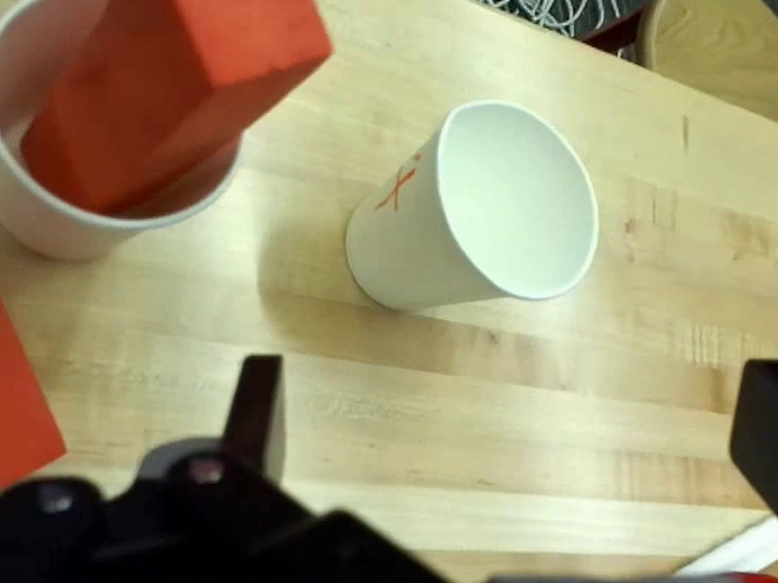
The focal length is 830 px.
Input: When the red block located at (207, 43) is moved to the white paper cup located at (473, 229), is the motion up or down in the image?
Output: Down.
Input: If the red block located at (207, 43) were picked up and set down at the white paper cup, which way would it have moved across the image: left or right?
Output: Right.
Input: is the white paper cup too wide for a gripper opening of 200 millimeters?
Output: No.
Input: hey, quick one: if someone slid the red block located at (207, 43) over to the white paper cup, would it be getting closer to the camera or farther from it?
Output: Farther.
